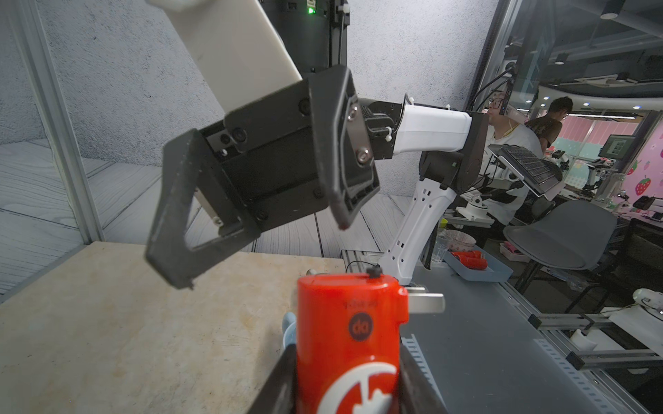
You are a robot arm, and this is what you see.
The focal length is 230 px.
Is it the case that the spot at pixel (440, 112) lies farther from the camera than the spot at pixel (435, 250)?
no

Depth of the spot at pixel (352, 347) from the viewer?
The camera is 6.7 centimeters from the spot at pixel (352, 347).

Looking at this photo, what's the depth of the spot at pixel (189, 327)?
Depth: 45.4 centimeters.

